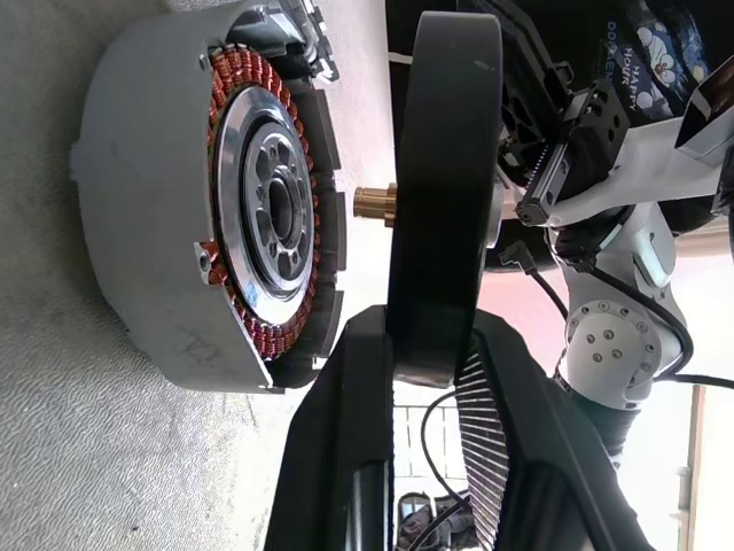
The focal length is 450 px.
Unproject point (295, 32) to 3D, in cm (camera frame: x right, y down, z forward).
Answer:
(-2.0, -7.0, 12.9)

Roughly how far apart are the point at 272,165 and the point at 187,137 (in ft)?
0.141

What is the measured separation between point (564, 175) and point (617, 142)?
36 mm

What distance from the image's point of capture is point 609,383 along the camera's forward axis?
0.273 metres

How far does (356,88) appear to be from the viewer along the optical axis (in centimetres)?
31.3

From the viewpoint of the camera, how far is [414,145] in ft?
0.248

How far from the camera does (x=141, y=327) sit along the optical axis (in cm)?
9.7

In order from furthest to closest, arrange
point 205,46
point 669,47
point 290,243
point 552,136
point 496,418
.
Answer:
1. point 669,47
2. point 552,136
3. point 290,243
4. point 205,46
5. point 496,418

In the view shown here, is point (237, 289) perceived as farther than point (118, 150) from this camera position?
Yes

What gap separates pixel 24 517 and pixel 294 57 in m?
0.133

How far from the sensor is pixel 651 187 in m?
0.219

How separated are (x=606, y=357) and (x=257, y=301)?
241 millimetres

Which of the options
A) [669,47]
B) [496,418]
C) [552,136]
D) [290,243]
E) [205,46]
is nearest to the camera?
[496,418]

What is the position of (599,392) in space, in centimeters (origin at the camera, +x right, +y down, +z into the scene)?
(14.6, 7.1, 27.6)

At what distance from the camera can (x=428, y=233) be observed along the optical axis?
75mm

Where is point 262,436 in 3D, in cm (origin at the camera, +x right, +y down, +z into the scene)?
(-3.9, 6.2, 17.4)

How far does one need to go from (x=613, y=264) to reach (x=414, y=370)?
0.225 metres

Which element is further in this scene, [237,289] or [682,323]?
[682,323]

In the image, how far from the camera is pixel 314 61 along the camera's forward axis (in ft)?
0.482

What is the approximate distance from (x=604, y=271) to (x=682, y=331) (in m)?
0.054

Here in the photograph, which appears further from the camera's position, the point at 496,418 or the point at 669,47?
the point at 669,47

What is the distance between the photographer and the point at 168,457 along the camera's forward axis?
0.393 feet

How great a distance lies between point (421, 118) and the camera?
76 millimetres
